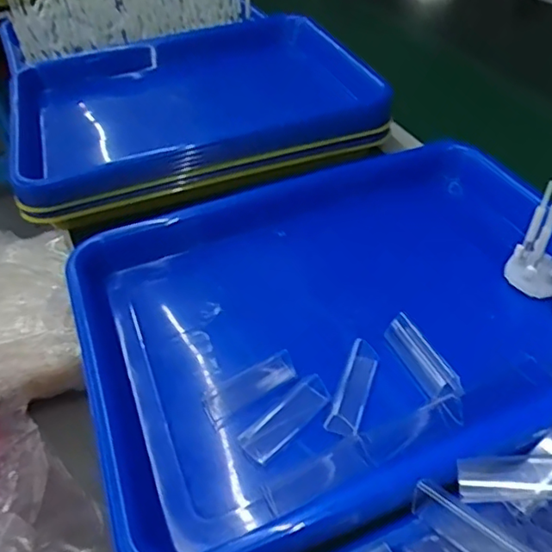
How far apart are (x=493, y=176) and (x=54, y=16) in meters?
0.655

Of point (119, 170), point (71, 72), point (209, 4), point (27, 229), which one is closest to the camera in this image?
point (119, 170)

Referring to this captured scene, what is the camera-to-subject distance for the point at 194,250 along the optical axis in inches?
16.70

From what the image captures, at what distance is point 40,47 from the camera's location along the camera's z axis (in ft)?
2.826

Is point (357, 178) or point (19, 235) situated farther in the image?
point (19, 235)

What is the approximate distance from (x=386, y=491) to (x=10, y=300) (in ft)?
3.164

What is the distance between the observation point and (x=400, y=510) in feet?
0.890

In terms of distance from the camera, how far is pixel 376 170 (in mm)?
459

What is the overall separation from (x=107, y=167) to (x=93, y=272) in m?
0.088

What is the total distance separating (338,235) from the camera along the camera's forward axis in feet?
1.510

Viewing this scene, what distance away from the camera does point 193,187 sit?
18.97 inches

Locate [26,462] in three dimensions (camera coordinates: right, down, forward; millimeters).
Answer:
(-332, 249, 776)

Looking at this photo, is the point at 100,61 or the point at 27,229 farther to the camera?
the point at 27,229

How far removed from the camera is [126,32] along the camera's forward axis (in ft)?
2.583

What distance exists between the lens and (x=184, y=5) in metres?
0.782

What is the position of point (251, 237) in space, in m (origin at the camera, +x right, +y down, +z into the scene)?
(-0.018, -0.029, 0.435)

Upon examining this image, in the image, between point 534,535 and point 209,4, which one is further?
point 209,4

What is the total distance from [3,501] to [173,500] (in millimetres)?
543

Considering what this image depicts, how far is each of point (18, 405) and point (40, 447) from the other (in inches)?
2.94

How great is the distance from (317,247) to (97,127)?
0.979 feet

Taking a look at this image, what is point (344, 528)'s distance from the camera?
26.8 centimetres

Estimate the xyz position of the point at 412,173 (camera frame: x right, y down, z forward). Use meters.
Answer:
(0.112, -0.084, 0.466)

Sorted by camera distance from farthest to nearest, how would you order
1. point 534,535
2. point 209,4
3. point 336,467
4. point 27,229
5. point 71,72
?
point 27,229, point 209,4, point 71,72, point 336,467, point 534,535
